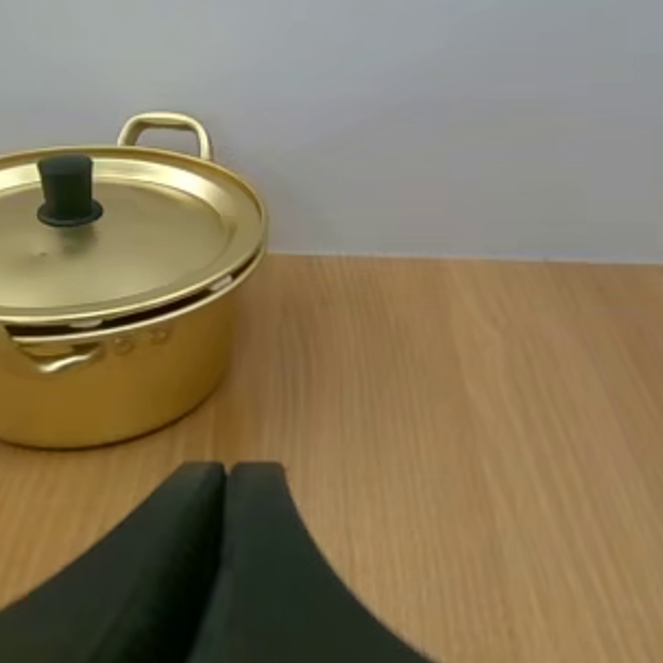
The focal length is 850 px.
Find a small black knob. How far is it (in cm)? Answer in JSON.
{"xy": [68, 175], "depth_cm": 34.4}
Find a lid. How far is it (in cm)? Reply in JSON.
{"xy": [57, 236], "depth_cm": 34.5}
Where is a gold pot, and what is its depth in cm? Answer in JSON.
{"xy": [62, 280], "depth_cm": 31.7}
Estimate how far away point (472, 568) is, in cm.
29.5
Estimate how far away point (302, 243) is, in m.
0.504
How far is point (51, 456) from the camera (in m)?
0.341
